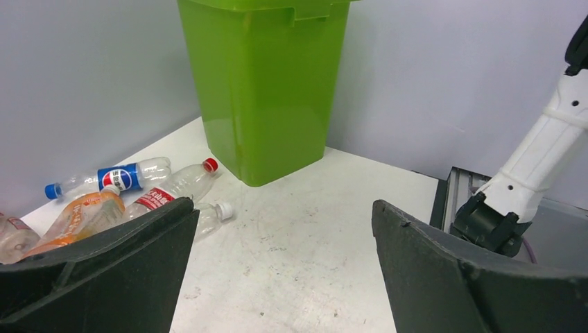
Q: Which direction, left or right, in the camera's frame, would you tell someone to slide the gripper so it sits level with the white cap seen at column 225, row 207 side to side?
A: Left
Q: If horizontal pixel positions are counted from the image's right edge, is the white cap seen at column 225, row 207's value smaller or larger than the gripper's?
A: Larger
